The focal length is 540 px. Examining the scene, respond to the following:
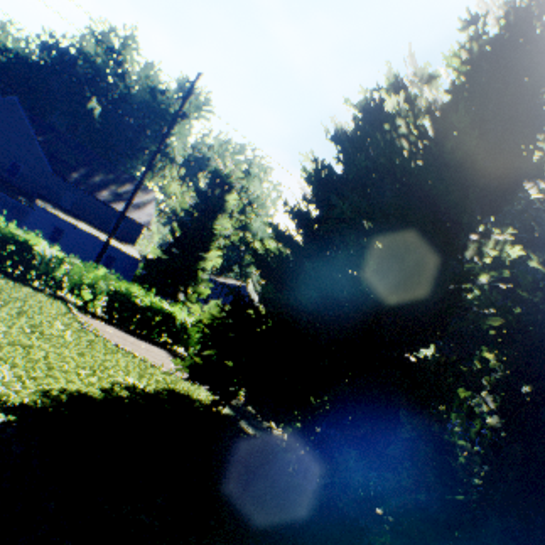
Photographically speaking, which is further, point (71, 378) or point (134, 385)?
point (134, 385)

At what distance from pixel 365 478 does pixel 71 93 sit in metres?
71.5

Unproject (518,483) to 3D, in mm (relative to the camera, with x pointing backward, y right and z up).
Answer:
(-6631, 3339, -2853)

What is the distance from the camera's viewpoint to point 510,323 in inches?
336

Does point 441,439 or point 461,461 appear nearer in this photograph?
point 461,461

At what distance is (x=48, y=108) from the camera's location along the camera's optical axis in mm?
70028

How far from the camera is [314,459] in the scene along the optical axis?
1079 centimetres

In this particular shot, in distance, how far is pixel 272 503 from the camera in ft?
31.6

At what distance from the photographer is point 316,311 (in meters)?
13.0

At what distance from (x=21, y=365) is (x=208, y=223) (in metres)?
41.8

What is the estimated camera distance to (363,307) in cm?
1171

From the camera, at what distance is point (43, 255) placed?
23.9 m

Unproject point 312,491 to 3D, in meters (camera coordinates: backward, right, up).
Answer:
(-11.93, 0.93, -5.11)

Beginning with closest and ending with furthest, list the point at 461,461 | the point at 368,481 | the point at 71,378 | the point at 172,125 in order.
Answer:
the point at 461,461
the point at 71,378
the point at 368,481
the point at 172,125

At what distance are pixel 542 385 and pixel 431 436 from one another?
6.30ft

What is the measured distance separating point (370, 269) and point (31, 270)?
17107 mm

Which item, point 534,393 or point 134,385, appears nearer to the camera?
point 534,393

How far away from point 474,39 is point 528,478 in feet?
32.7

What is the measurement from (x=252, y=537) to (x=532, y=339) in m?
5.07

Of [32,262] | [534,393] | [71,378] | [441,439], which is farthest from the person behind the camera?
[32,262]

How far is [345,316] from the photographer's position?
11773 mm

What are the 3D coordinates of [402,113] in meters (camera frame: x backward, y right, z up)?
(-12.46, 2.95, 3.46)

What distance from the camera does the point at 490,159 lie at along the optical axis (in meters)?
11.8
